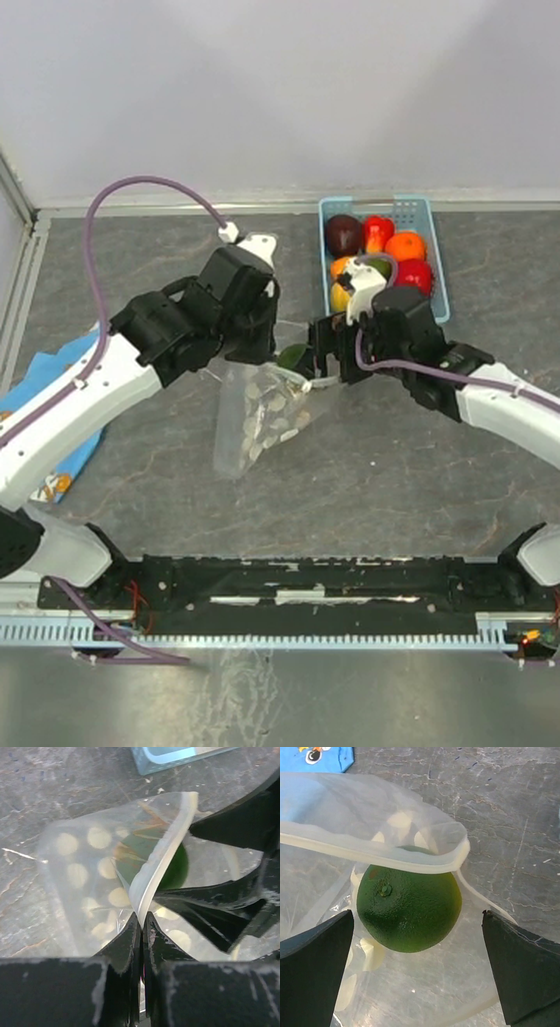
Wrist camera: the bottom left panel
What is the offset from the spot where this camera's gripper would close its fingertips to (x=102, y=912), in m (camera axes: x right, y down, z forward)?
(-0.061, 0.022, 0.211)

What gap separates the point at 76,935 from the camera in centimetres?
36.7

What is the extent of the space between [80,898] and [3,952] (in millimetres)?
143

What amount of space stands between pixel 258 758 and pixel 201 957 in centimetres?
36.9

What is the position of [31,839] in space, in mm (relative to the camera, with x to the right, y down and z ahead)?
(-161, -70, 339)

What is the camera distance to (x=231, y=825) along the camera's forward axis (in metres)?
0.215

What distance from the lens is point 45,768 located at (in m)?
0.331

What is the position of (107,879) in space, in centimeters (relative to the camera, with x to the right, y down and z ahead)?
(-5.0, -1.2, 35.3)

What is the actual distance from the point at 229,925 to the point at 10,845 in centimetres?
31.9

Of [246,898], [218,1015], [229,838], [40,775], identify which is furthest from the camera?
[40,775]

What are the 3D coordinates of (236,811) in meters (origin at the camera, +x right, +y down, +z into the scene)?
(0.087, -0.068, 0.201)

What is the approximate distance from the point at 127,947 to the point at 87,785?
12.60 inches

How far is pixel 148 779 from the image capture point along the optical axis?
0.360 meters

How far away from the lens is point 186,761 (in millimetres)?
364

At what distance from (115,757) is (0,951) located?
13.55 inches

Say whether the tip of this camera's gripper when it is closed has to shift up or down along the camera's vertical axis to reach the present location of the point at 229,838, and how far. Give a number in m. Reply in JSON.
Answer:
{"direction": "up", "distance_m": 0.068}

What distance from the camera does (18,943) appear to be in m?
0.352

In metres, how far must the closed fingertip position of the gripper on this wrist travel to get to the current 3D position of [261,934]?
0.075

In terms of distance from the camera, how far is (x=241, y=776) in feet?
1.273

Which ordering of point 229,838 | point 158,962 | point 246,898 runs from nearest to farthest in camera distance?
point 158,962 → point 246,898 → point 229,838

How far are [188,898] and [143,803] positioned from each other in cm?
24.2

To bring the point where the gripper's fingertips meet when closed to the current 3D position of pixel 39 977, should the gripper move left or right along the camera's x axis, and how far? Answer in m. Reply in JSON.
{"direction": "left", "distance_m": 0.016}

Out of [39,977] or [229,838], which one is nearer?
[39,977]

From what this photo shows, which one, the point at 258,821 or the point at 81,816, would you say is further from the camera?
the point at 81,816

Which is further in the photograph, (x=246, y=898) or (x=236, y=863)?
(x=236, y=863)

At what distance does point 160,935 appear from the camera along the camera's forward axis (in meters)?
0.101

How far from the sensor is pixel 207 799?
15.01 inches
